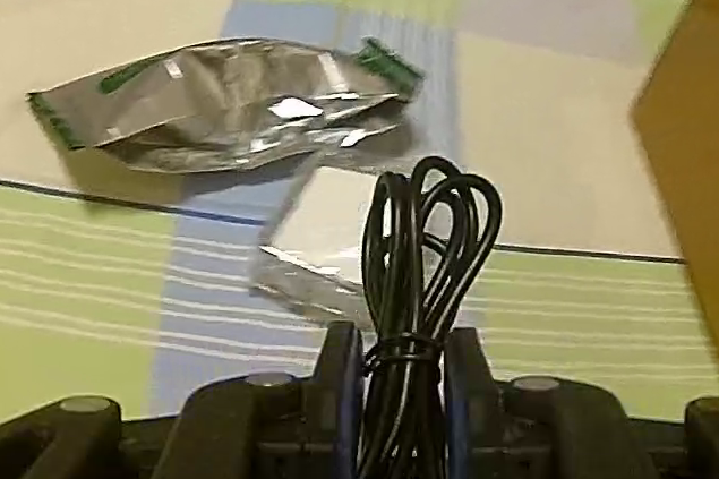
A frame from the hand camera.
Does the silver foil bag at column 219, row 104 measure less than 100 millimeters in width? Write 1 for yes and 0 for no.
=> 1
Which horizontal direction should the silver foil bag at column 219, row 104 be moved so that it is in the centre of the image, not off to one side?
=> right
